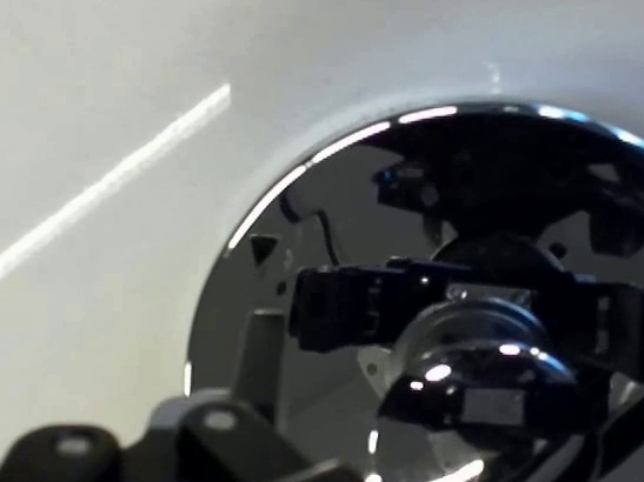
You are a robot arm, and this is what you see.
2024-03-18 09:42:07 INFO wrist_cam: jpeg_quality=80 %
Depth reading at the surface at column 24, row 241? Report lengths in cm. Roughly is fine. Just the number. 21
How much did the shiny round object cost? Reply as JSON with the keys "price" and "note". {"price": null, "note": "The price can't be told from the photo."}
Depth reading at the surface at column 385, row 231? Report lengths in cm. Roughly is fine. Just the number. 19
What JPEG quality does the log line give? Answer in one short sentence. The JPEG quality is 80 %.
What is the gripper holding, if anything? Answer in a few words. Nothing that can be clearly seen.
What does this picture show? A close view of a shiny, mirror-like round object with a domed knob, reflecting dark machinery, on a pale surface with a bright streak of light, with dark gripper parts at the bottom left.
